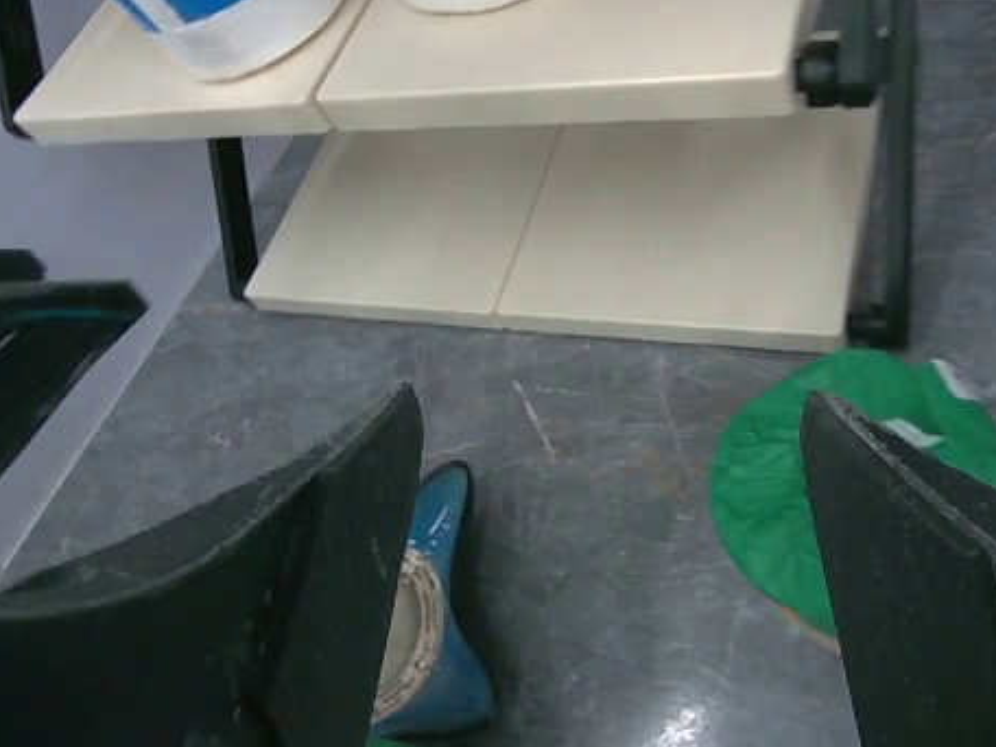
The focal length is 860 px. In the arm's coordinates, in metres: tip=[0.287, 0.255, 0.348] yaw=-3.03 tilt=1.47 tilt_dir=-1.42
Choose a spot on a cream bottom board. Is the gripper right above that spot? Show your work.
Cream bottom board: pixel (691, 232)
Spot straight below the gripper: (846, 704)
Gap right in the image ~ -0.054 m
Gap up in the image ~ 0.279 m
Image right, in the arm's axes = (cos(yaw), sin(yaw)) = (cos(-3.03), sin(-3.03)) = (-0.994, -0.111)
Image up, in the arm's axes = (-sin(yaw), cos(yaw)) = (0.111, -0.994)
Move = gap right * image right + gap up * image up = -0.054 * (-0.994, -0.111) + 0.279 * (0.111, -0.994) = (0.085, -0.271) m
Target = tip + move = (0.287, 0.255) + (0.085, -0.271) = (0.372, -0.016) m
Distance to move = sqrt(0.085**2 + (-0.271)**2) = 0.284 m
Lined up (within 0.02 m)? 0.284 >= 0.02, so no
